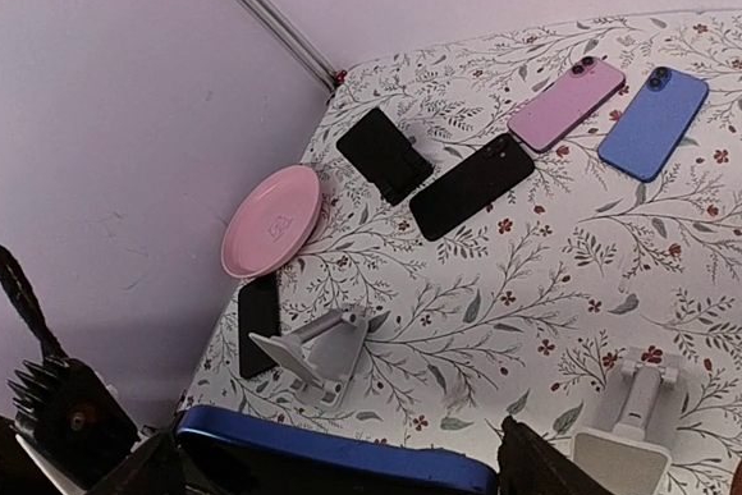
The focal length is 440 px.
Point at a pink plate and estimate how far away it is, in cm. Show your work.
Position in the image: (274, 221)
Endpoints: (226, 270), (318, 178)
Apparent size = √((318 - 226)² + (270 - 178)²) = 130 px
Real size ≈ 19.6 cm
Depth = focal length · real size / apparent size = 440 · 19.6 / 130 = 66.3 cm
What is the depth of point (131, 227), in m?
0.614
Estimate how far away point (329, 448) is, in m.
0.077
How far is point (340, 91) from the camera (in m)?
0.773
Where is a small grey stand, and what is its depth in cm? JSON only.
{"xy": [342, 330], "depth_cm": 48.2}
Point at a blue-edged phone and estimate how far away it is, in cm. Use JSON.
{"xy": [330, 486], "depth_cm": 8.0}
